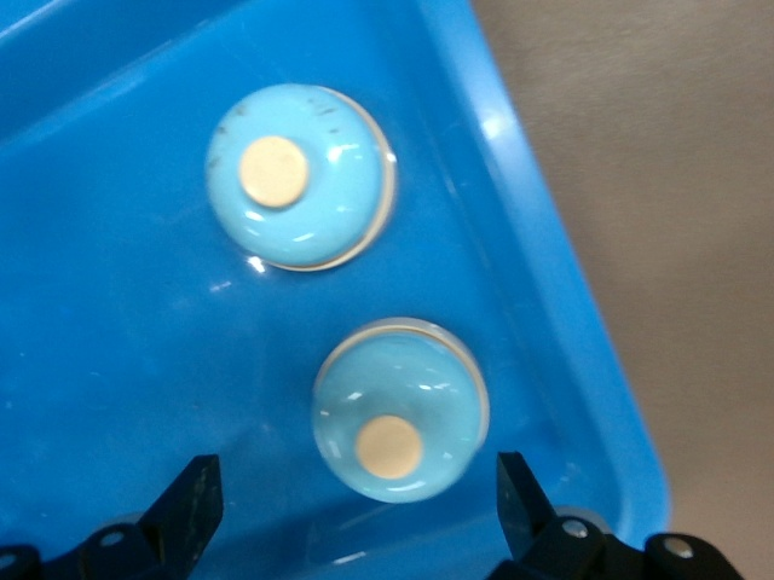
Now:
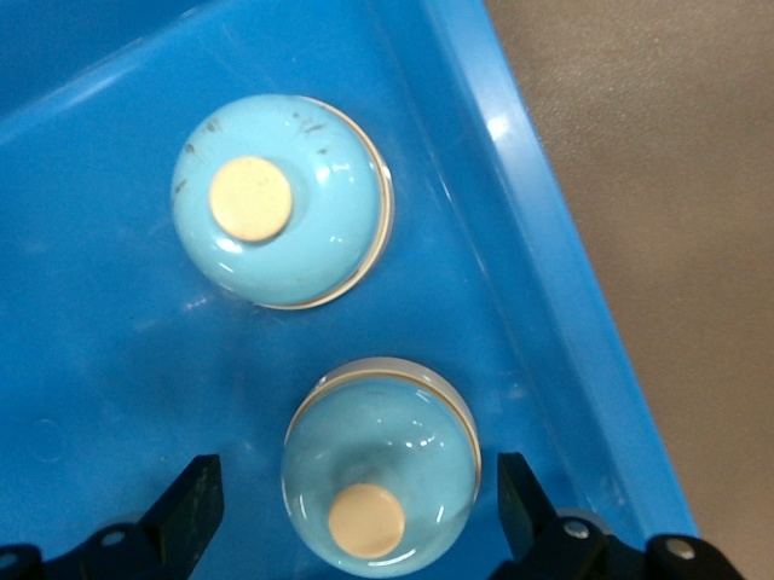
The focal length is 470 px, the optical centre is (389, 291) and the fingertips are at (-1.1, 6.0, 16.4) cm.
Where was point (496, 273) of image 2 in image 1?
[491, 249]
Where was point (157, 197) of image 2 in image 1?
[190, 177]
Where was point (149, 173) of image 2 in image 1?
[182, 156]
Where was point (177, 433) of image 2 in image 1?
[206, 405]
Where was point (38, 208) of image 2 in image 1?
[87, 189]
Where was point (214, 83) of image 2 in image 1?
[238, 77]
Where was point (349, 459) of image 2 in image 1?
[374, 397]
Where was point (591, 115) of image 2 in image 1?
[570, 98]
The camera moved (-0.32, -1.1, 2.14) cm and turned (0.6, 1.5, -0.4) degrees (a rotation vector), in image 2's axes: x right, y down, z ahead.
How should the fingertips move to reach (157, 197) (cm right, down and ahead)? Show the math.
Same point in image 1: (190, 177)
Lens distortion: small
Without the rotation = (190, 177) rotated by (-0.6, -1.5, 0.4) degrees = (177, 179)
Parallax in x = 177 - 157 = 20 px
Pixels from centre = 177 - 389 = -212 px
Depth = (focal length · move right - pixels from centre · move ahead) / parallax = (470 · (-0.32) - (-212) · 2.14) / 20 = (-150.4 - (-453.68)) / 20 = 303.28 / 20 = 15.2 cm
Right of the camera = (x - centre x) · depth / focal length = (157 - 389) · 15.2 / 470 = -7.5 cm
Down from the camera = (y - centre y) · depth / focal length = (197 - 291) · 15.2 / 470 = -3.0 cm
From the fingertips = (right, down, depth) - fingertips = (-7.5, -3.0, 15.2) - (-1.1, 6.0, 16.4) = (-6.4, -9.0, -1.2) cm
Between the fingers? no
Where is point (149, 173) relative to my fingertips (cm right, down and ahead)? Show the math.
Same point in image 1: (182, 156)
Lens distortion: small
Without the rotation = (182, 156) rotated by (-0.6, -1.5, 0.4) degrees = (169, 158)
Parallax in x = 169 - 149 = 20 px
Pixels from centre = 169 - 389 = -220 px
Depth = (focal length · move right - pixels from centre · move ahead) / parallax = (470 · (-0.32) - (-220) · 2.14) / 20 = (-150.4 - (-470.8)) / 20 = 320.4 / 20 = 16.0 cm
Right of the camera = (x - centre x) · depth / focal length = (149 - 389) · 16.0 / 470 = -8.2 cm
Down from the camera = (y - centre y) · depth / focal length = (173 - 291) · 16.0 / 470 = -4.0 cm
From the fingertips = (right, down, depth) - fingertips = (-8.2, -4.0, 16.0) - (-1.1, 6.0, 16.4) = (-7.1, -10.0, -0.4) cm
Between the fingers? no
